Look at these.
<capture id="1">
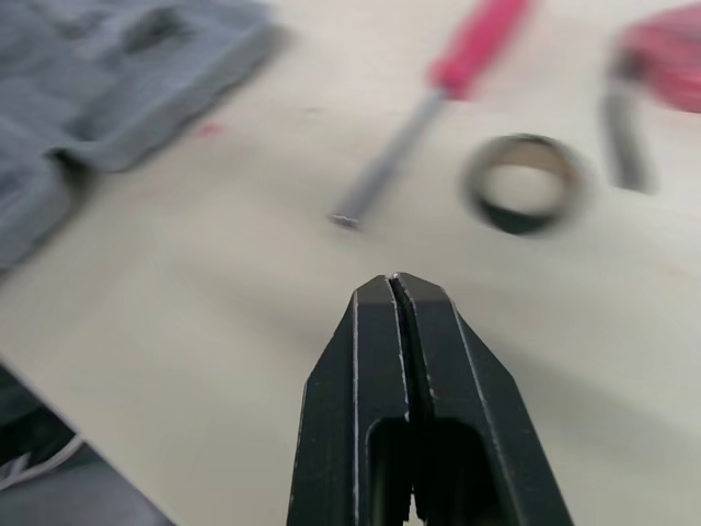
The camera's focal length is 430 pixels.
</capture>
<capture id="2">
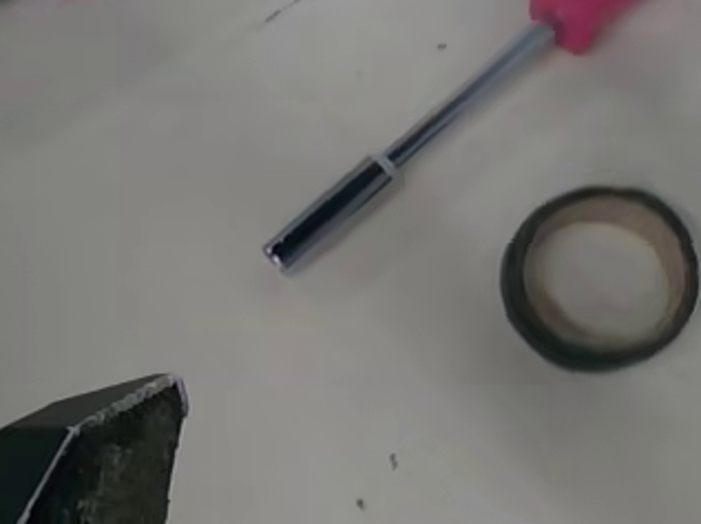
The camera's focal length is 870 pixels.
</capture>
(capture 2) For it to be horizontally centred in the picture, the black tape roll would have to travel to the left.
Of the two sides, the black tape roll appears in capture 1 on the right.
